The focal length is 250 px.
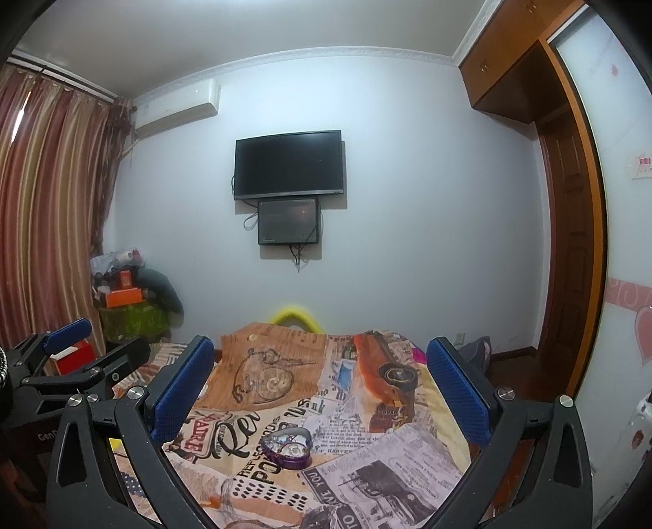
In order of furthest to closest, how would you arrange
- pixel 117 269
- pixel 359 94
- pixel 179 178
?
pixel 179 178 → pixel 359 94 → pixel 117 269

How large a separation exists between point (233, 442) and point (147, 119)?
7.731 feet

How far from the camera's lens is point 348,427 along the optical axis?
1.544 feet

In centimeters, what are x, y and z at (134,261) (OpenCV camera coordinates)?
(-135.6, -5.9, 151.0)

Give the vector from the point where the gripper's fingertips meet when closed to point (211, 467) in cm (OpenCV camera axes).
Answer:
(-20.0, 33.8, 20.2)

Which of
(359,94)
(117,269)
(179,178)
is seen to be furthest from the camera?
(179,178)

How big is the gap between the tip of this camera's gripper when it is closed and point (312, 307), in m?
1.572

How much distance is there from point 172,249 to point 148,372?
1.075 metres

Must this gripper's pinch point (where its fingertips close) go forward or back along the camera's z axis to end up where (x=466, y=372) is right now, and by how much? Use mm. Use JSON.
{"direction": "back", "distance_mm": 51}

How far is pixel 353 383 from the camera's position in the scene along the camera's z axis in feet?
2.483

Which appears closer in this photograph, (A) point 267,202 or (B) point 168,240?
(A) point 267,202

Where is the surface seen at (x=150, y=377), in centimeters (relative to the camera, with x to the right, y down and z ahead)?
(-78.2, 51.0, 90.8)

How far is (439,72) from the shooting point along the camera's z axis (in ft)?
4.535

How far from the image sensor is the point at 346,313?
5.480ft

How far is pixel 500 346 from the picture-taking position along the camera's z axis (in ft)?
5.258

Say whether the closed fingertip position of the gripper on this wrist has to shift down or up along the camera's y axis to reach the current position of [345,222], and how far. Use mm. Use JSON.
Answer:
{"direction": "up", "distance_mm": 335}

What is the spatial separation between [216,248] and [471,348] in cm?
191.4

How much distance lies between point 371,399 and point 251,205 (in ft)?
4.655

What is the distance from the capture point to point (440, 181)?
1.508 metres

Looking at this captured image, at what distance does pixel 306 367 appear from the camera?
2.648 feet

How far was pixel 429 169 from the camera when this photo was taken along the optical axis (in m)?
1.507

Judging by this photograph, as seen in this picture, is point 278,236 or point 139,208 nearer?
point 278,236

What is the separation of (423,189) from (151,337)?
7.158 ft

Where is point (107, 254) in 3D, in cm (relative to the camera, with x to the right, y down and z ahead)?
(-173.6, -12.0, 154.6)

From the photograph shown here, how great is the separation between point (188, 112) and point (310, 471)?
2.216 meters

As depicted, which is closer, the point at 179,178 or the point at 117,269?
the point at 117,269

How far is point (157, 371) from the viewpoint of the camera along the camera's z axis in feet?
3.156
